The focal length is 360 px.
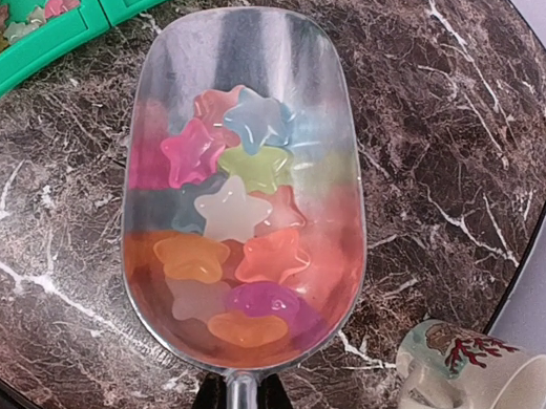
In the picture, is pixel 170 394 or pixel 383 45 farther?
pixel 383 45

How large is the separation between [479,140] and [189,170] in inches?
14.16

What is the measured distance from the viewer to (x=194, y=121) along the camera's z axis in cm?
10.4

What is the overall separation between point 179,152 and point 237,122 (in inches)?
0.78

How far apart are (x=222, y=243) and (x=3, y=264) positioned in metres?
0.247

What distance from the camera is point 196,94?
0.106m

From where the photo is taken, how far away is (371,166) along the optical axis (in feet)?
1.027

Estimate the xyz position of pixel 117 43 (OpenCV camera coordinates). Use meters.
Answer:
(-0.124, -0.131, 0.251)

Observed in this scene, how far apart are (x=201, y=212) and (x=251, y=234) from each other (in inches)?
0.61

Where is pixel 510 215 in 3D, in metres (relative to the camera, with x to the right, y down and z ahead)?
(0.287, 0.013, 0.369)

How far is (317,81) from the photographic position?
0.370 ft

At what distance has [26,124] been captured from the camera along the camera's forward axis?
0.234 m

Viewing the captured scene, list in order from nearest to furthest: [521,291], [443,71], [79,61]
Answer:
[79,61] < [443,71] < [521,291]

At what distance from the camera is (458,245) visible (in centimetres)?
34.5

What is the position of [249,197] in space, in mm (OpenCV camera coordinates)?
(-7, -2, 103)

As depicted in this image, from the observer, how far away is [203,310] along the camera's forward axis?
0.302 feet

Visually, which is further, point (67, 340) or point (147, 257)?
point (67, 340)

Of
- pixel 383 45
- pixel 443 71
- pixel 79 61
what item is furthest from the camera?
pixel 443 71

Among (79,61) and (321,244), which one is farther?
(79,61)

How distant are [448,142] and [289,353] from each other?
1.053 feet

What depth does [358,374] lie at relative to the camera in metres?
0.320

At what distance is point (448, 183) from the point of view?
0.339 metres

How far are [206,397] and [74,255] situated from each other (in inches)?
8.78
